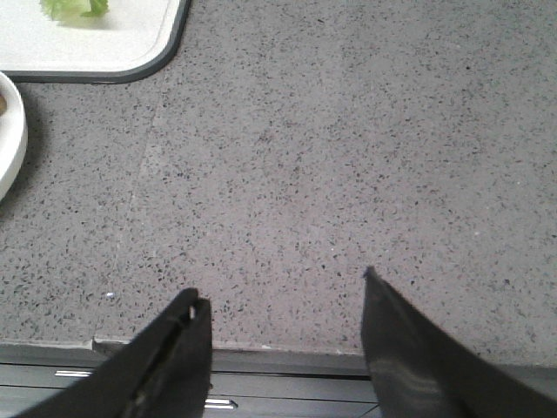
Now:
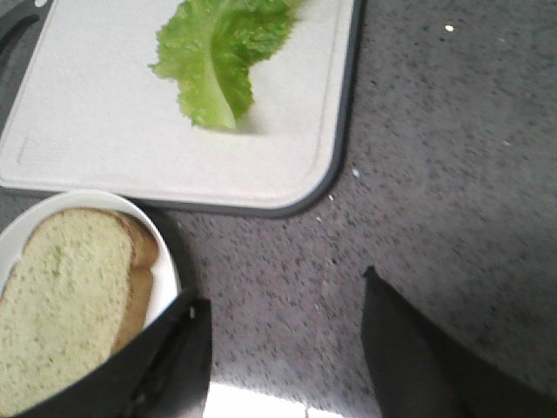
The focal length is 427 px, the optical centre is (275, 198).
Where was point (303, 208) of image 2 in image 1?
[142, 74]
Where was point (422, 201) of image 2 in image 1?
[231, 70]
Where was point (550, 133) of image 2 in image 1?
[312, 35]
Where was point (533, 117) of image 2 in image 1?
[302, 27]
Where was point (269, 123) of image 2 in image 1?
[120, 23]
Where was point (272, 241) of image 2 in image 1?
[115, 97]
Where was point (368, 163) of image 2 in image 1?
[195, 50]
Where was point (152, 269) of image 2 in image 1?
[2, 116]
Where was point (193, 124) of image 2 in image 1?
[52, 23]
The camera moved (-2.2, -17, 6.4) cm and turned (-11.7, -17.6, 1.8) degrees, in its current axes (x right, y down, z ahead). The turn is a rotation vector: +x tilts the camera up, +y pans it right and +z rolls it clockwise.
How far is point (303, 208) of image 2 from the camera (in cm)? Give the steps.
In image 1: (142, 74)
Lens distortion: small
Corrected for the turn = (142, 74) rotated by (11.7, 17.6, -1.8) degrees = (267, -17)
Shift in y = -17 - 208 = -225 px
Pixels from centre = -17 - 198 = -215 px
Depth = (focal length × move down - pixels from centre × move ahead) / shift = (427 × (-17) - (-215) × 6.4) / (-225) = (-7259 - (-1376)) / (-225) = -5883 / (-225) = 26.1 cm
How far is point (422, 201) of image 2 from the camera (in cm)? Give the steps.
In image 1: (231, 70)
Lens distortion: small
Corrected for the turn = (231, 70) rotated by (11.7, 17.6, -1.8) degrees = (360, -37)
Shift in y = -37 - 201 = -238 px
Pixels from centre = -37 - 198 = -235 px
Depth = (focal length × move down - pixels from centre × move ahead) / shift = (427 × (-17) - (-235) × 6.4) / (-238) = (-7259 - (-1504)) / (-238) = -5755 / (-238) = 24.2 cm
